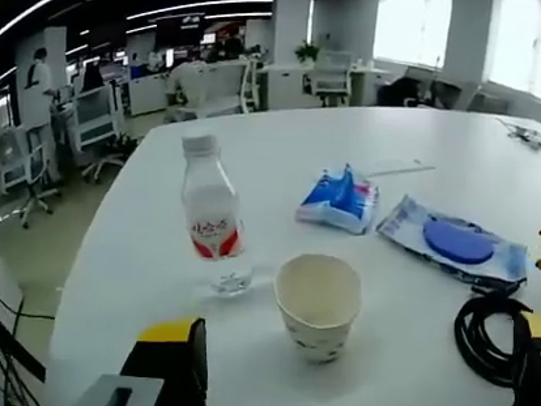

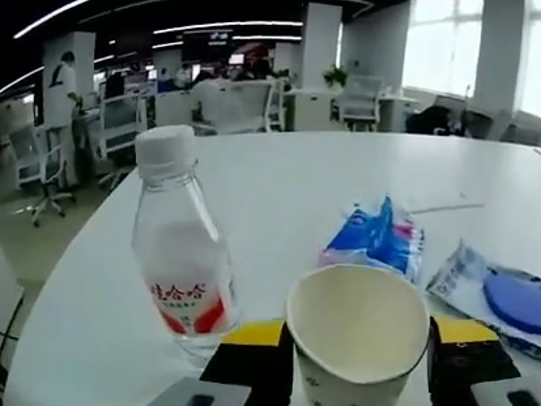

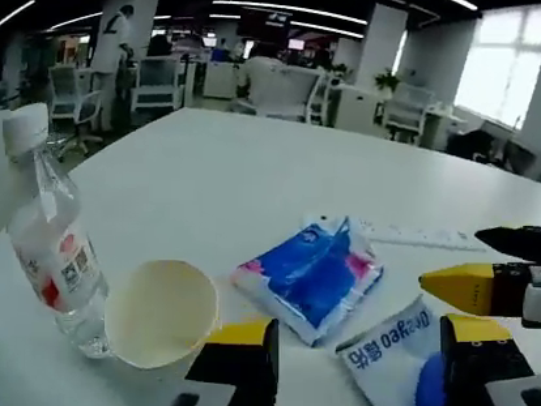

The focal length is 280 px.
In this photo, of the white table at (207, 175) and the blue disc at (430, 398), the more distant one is the white table.
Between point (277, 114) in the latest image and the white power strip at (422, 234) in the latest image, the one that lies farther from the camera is point (277, 114) in the latest image.
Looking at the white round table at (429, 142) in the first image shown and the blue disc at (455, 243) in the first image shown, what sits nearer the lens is the blue disc.
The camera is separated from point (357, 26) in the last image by 492.5 cm.
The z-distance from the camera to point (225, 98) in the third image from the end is 205.3 cm.
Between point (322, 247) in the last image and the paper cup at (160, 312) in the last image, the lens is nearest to the paper cup at (160, 312) in the last image.
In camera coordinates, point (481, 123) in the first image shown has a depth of 94.2 cm.
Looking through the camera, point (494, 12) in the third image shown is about 232.2 cm away.
